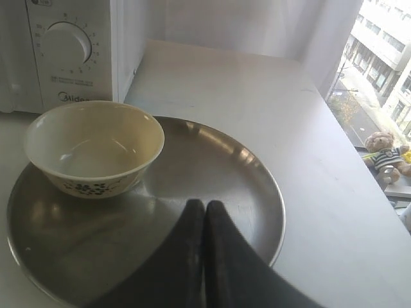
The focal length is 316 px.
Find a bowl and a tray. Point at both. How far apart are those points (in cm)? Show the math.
Bowl: at (94, 147), depth ≈ 37.4 cm
Tray: at (243, 173), depth ≈ 37.9 cm
Gap in the image plane ≈ 18.0 cm
Depth gap = 37.9 − 37.4 = 0.5 cm
Total distance = √(gap in the image plane² + depth gap²) = √(18.0² + 0.5²) = 18.0 cm
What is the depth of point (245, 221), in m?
0.323
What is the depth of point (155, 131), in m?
0.355
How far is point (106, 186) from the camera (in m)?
0.286
